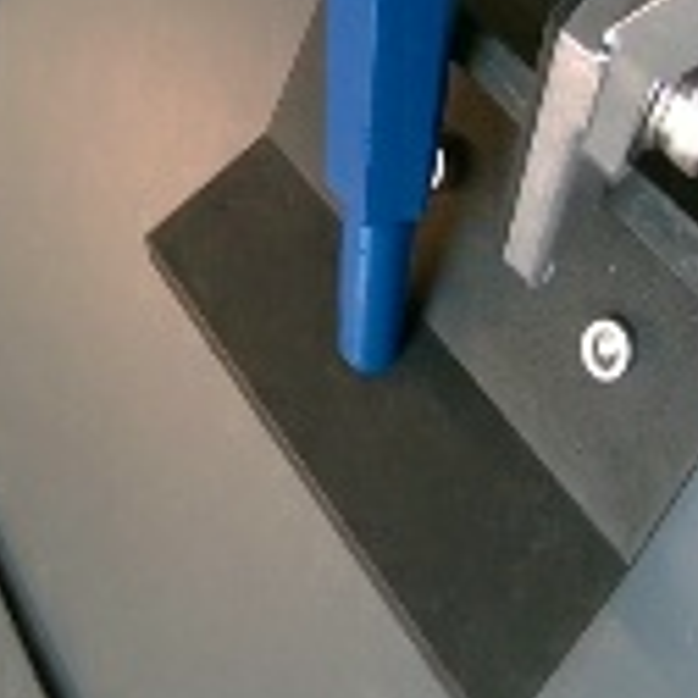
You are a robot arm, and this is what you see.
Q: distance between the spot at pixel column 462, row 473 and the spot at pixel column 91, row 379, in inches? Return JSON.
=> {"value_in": 6}
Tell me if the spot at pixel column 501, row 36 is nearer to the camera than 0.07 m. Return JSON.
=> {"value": false}
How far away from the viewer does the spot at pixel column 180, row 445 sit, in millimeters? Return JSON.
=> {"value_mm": 270}
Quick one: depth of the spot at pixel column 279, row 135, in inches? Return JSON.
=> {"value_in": 9}
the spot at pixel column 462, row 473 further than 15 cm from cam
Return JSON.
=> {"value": true}
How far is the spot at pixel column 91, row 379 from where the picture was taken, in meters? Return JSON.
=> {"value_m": 0.29}
